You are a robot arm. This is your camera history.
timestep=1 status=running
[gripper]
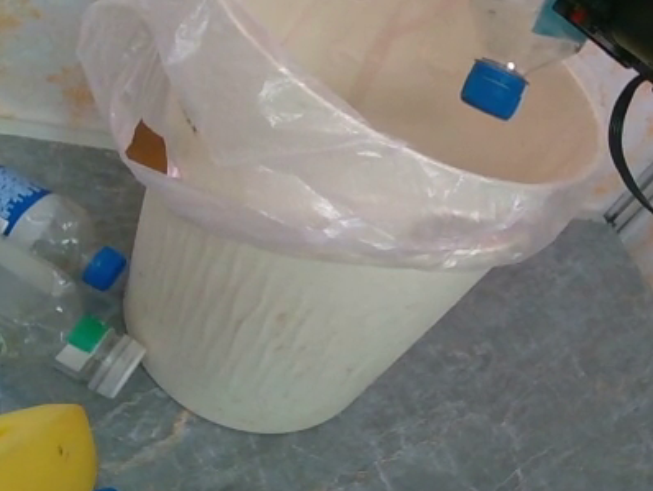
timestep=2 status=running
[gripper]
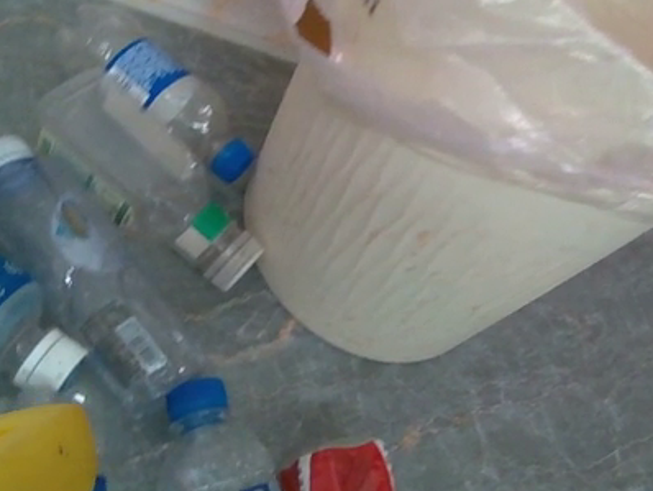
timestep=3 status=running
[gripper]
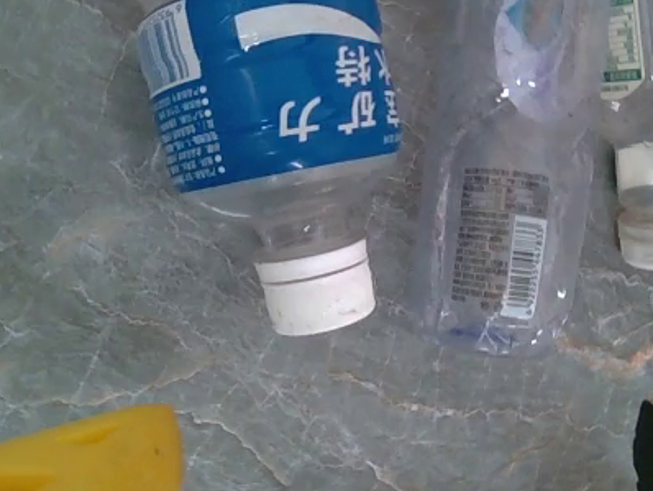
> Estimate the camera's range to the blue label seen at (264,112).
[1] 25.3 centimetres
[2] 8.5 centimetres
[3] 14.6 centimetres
3
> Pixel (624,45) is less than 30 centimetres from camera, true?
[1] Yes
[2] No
1
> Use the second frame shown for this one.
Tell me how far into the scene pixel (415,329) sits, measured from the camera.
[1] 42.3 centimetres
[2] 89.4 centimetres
1
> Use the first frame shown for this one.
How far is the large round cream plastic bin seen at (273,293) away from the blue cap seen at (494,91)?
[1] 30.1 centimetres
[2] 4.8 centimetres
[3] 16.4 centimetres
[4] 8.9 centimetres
3
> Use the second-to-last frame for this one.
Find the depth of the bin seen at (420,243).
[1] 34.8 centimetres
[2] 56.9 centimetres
1
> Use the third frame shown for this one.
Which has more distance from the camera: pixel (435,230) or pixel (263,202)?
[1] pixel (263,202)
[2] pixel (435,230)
2
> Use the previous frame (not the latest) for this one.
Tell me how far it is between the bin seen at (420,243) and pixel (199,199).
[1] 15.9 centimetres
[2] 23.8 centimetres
1
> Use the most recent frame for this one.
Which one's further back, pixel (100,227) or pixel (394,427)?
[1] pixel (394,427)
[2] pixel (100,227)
1
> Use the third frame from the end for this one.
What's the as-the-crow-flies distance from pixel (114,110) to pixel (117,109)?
0.3 centimetres
